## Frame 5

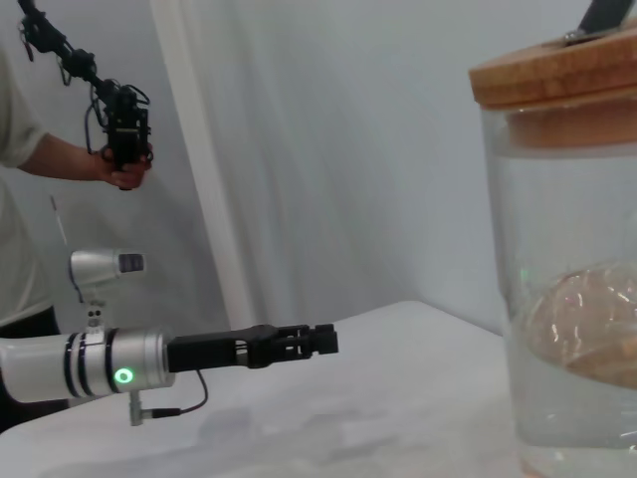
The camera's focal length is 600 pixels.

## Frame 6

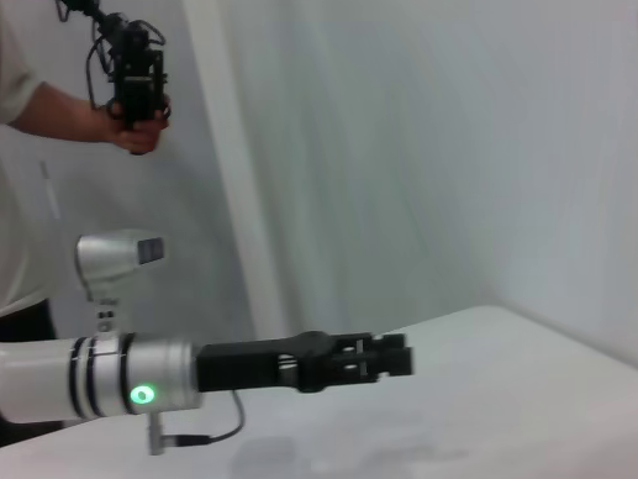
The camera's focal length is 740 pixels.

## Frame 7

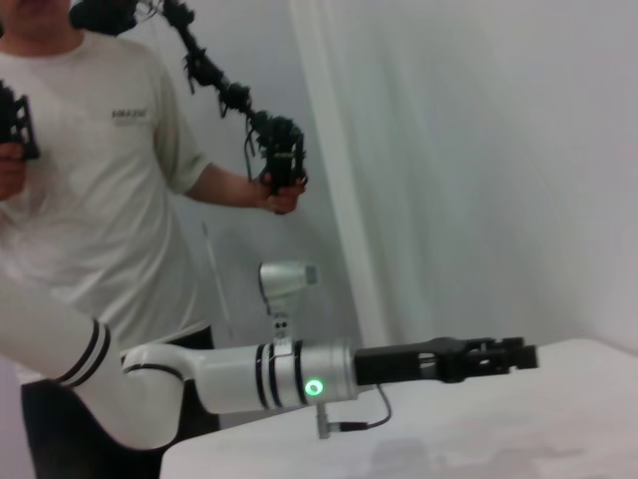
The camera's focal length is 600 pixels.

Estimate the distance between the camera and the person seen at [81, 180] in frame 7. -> 3.6 feet.
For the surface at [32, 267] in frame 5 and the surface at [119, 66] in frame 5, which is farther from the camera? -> The surface at [119, 66] in frame 5 is more distant.
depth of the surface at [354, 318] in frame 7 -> Around 6.6 feet.
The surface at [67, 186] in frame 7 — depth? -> 3.6 feet from the camera.
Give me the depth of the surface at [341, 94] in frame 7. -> About 5.9 feet from the camera.
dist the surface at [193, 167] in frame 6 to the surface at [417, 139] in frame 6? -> I get 3.3 feet.
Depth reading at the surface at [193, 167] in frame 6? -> It's roughly 6.3 feet from the lens.
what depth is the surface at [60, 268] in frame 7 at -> 3.5 feet.
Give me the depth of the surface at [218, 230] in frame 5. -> 6.3 feet or so.
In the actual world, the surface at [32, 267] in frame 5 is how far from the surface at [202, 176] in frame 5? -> I get 2.6 feet.
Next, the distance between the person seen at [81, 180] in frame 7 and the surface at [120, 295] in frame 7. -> Roughly 0.7 feet in a straight line.
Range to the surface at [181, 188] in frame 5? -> I'd estimate 6.3 feet.
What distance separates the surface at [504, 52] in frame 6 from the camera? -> 2.6 feet or so.
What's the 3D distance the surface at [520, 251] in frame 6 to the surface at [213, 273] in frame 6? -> My estimate is 4.1 feet.
